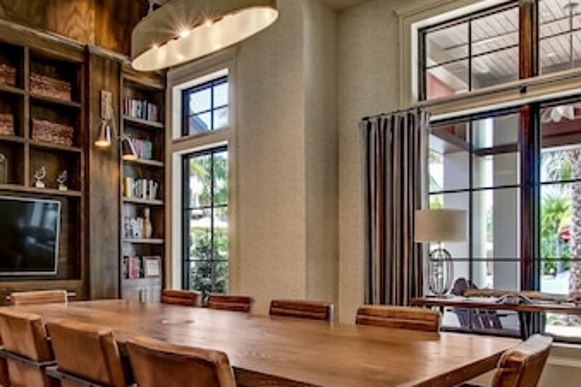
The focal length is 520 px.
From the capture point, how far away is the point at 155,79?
597cm

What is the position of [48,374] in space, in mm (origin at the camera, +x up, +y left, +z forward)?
(-806, 1080, 2149)

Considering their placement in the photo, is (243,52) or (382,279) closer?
(382,279)

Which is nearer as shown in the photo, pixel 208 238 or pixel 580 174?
pixel 580 174

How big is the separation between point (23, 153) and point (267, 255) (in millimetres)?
2501

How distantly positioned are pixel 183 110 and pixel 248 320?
155 inches

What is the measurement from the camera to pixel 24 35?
15.3ft

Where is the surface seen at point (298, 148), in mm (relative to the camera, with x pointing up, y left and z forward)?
(400, -47, 4926)

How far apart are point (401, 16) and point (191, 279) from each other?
3537 mm

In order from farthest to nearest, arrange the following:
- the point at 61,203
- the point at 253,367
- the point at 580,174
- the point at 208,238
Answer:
the point at 208,238 → the point at 61,203 → the point at 580,174 → the point at 253,367

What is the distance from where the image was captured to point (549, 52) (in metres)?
4.38

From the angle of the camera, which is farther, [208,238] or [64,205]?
[208,238]

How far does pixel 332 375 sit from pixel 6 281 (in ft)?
12.7

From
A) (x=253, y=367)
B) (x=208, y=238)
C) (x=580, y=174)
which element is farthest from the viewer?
(x=208, y=238)

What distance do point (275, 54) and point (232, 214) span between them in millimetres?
1636

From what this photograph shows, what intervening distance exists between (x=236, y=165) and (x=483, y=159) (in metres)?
2.31

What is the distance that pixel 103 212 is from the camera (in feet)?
16.9

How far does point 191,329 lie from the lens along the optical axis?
2.53m

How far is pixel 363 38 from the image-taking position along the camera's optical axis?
206 inches

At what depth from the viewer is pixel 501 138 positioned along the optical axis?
14.9ft

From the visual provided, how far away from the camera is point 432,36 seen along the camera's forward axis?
498cm

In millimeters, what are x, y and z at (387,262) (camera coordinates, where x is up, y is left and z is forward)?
(-612, -820, 4618)

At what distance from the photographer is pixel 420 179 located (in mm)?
4560
